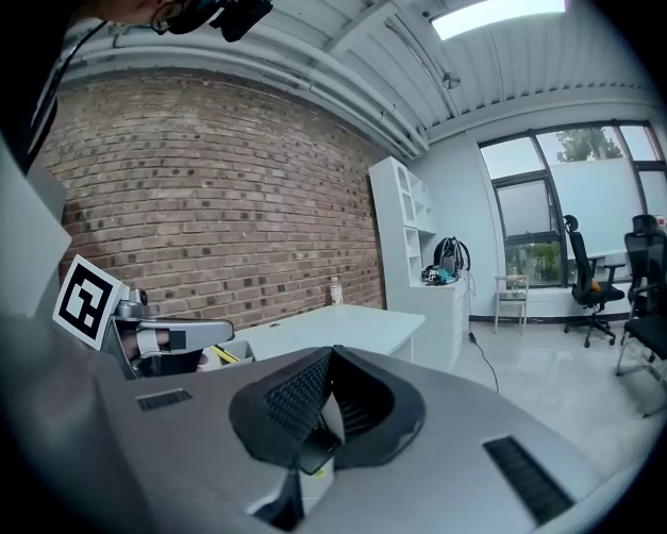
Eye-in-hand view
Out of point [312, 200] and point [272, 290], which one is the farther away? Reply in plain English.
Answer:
Measured from the camera, the farther of point [312, 200] and point [272, 290] is point [312, 200].
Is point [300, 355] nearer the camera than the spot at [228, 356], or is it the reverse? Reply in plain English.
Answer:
Measured from the camera, the closer of point [300, 355] and the spot at [228, 356] is point [300, 355].
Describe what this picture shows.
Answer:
A fisheye view from a gripper shows its dark jaws in front, a white table against a brick wall, a white shelving cabinet, and office chairs near large windows.
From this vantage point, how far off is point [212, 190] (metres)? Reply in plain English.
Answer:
Point [212, 190] lies at roughly 0.654 m from the camera.
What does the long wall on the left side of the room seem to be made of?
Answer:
It seems to be made of brick.
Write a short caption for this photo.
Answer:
Gripper's view of a bright office room
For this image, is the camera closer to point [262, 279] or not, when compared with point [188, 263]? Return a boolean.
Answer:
false
